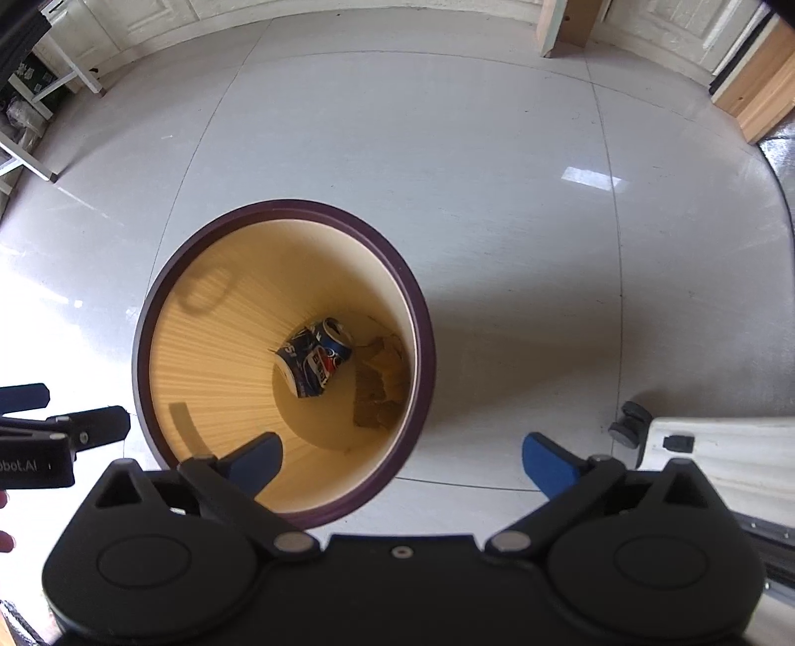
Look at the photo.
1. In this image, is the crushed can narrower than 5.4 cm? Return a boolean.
False
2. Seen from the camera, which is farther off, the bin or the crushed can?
The crushed can
